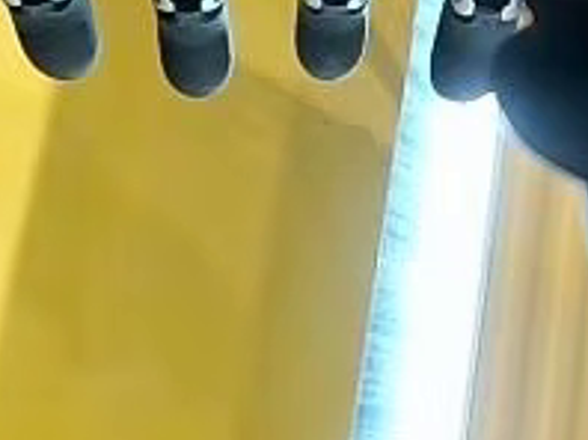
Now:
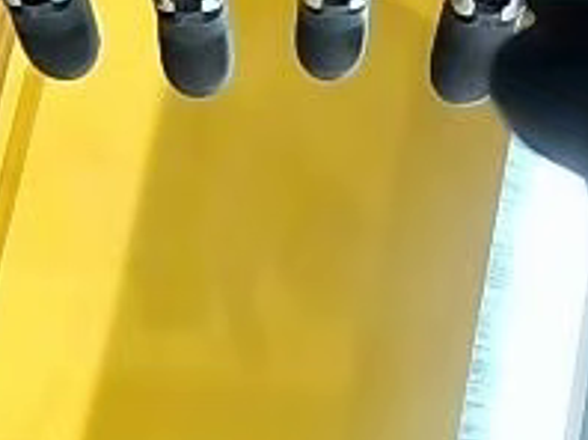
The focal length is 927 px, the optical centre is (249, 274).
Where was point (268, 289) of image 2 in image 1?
[142, 354]
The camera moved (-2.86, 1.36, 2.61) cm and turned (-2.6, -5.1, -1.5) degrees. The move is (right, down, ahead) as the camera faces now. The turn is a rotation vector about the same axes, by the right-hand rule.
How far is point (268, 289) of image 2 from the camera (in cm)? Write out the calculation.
Same point in image 1: (142, 354)
Lens distortion: small
With the camera's turn undone = (142, 354) rotated by (2.6, 5.1, 1.5) degrees = (224, 310)
Disparity in x = 224 − 268 = -44 px
Pixels from centre = 224 − 249 = -25 px
Depth = (focal length × move right − pixels from centre × move ahead) / disparity = (927 × (-2.86) − (-25) × 2.61) / (-44) = (-2651.22 − (-65.25)) / (-44) = -2585.97 / (-44) = 58.8 cm
